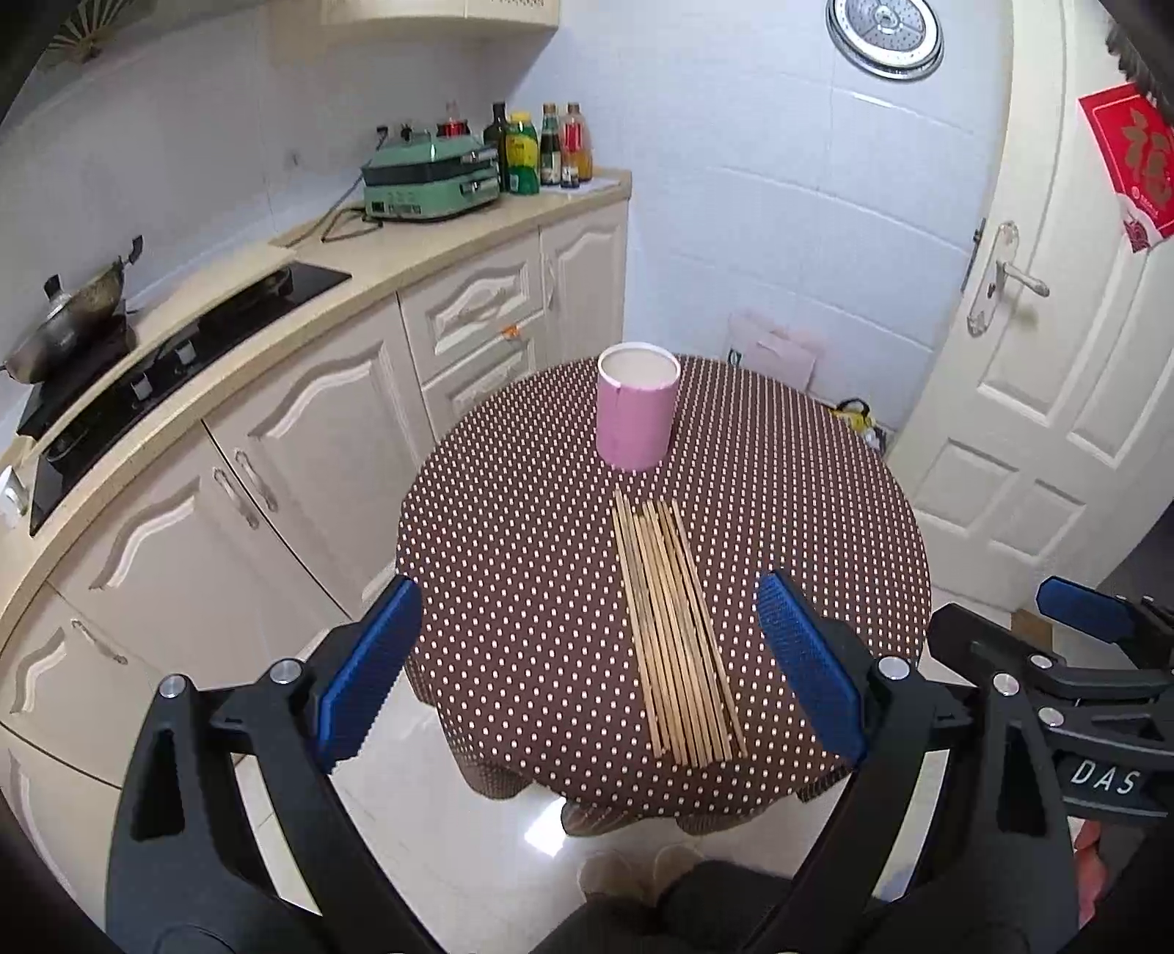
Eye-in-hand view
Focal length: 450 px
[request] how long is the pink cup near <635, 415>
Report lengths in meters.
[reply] approx. 0.134 meters
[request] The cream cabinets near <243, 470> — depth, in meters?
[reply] approx. 0.567 meters
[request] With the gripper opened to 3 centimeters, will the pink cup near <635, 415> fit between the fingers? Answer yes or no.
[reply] no
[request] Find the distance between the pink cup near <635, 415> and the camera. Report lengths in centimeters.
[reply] approx. 42.4 centimeters
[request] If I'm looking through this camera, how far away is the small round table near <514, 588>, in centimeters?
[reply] approx. 38.9 centimeters
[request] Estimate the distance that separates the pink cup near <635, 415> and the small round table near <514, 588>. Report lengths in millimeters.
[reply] approx. 194 millimeters
